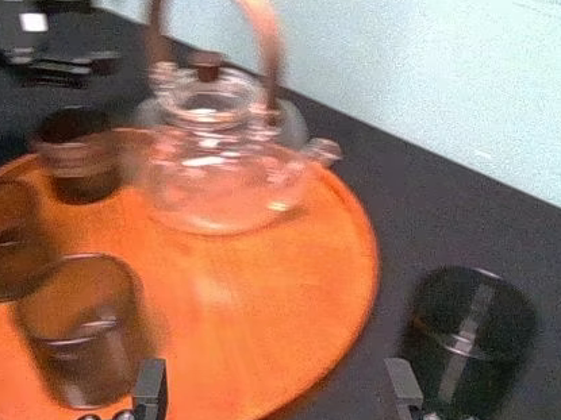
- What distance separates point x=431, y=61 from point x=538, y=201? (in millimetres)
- Approximately 157 millimetres.
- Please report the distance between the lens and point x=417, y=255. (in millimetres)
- Point x=417, y=255 sits about 399 millimetres away.
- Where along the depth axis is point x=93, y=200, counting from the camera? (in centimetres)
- 44.0 centimetres, roughly.
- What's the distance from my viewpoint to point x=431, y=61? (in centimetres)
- 49.6 centimetres from the camera.
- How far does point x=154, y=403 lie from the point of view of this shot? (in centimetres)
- About 15.8 centimetres.
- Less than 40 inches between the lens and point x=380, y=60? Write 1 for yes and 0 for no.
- 1
